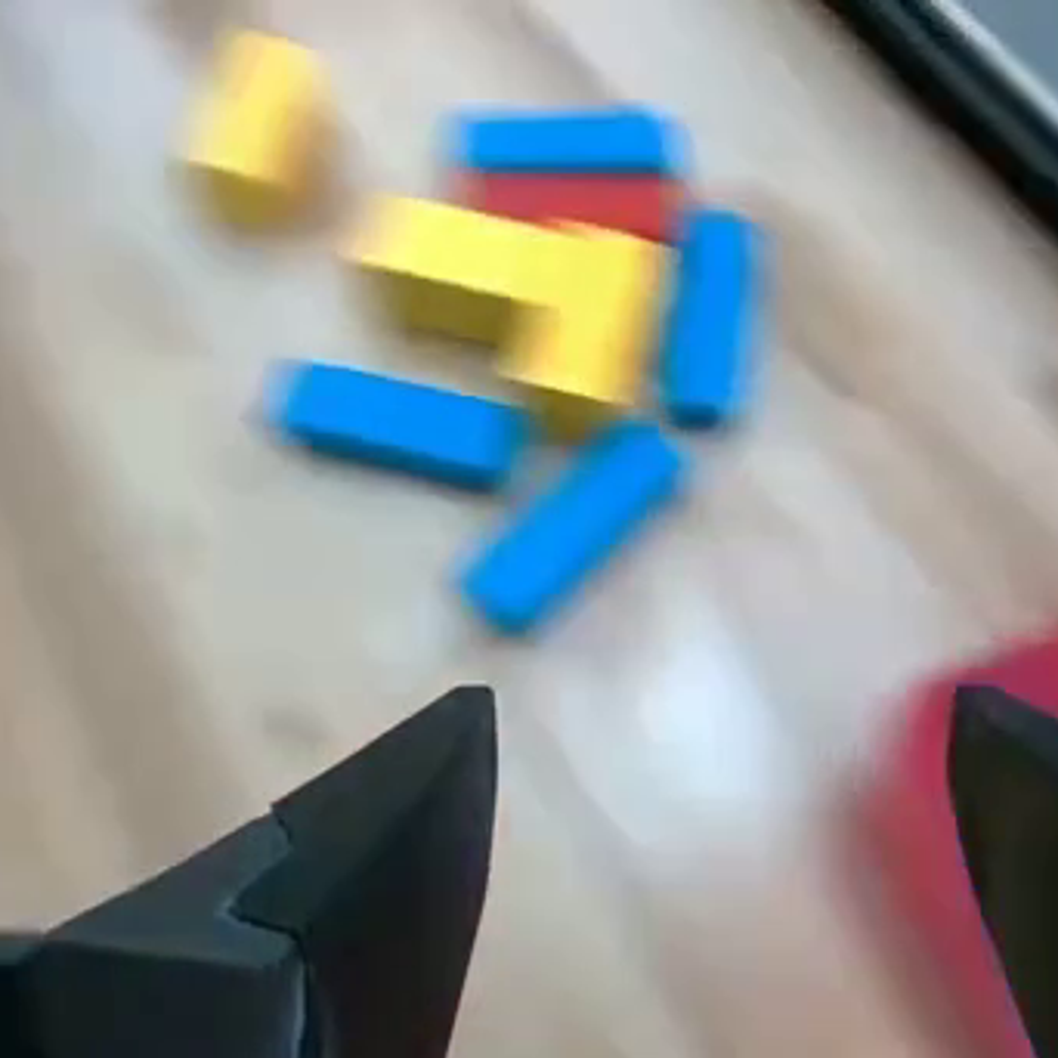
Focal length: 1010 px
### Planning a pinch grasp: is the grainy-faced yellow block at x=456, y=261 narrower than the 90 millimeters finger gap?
yep

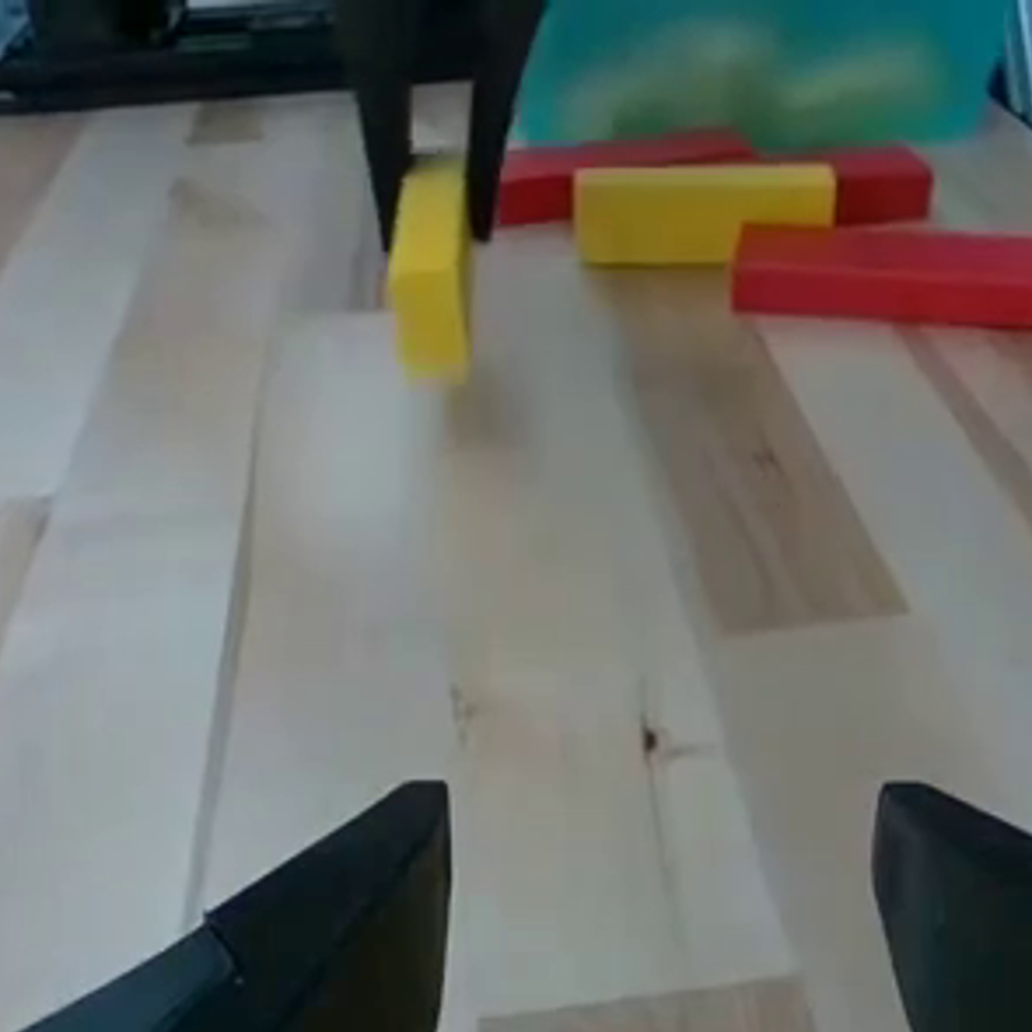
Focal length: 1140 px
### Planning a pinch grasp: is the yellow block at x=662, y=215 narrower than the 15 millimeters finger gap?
nope

